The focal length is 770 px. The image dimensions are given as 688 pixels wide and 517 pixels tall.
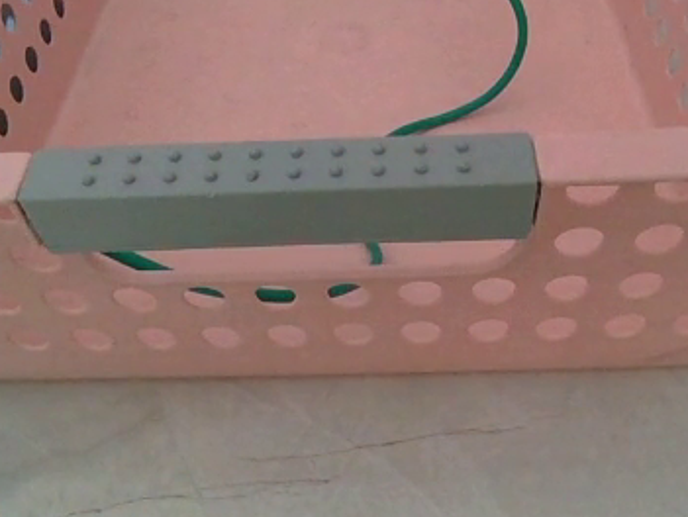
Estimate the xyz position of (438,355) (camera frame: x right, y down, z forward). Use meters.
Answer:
(0.021, 0.022, 0.174)

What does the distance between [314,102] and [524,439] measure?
0.129 metres

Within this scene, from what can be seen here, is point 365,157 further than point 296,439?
No

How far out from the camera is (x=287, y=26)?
27.9 centimetres

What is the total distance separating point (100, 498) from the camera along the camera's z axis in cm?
17.6

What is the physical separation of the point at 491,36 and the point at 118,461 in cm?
18.1

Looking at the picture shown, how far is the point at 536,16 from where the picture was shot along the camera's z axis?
26.8 cm

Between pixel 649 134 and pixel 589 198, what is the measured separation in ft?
0.046

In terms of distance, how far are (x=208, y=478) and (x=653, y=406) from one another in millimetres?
104

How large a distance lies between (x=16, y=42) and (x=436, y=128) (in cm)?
13.1

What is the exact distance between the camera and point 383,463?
17.5 centimetres

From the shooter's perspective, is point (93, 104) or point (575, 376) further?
point (93, 104)

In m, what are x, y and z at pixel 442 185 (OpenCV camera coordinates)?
(0.015, -0.011, 0.113)

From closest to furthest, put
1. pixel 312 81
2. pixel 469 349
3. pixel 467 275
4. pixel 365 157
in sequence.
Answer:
1. pixel 365 157
2. pixel 467 275
3. pixel 469 349
4. pixel 312 81

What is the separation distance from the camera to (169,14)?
11.42 inches

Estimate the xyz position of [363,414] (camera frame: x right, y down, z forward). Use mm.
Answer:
(5, 37, 183)

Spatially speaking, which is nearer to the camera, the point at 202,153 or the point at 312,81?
the point at 202,153

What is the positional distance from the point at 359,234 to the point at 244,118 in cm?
13.8

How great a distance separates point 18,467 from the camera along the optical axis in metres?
0.183

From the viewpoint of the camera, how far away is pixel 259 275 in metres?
0.147

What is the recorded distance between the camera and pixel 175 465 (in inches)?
7.07

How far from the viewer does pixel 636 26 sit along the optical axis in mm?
244

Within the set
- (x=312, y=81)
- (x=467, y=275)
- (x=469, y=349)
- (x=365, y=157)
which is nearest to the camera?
(x=365, y=157)
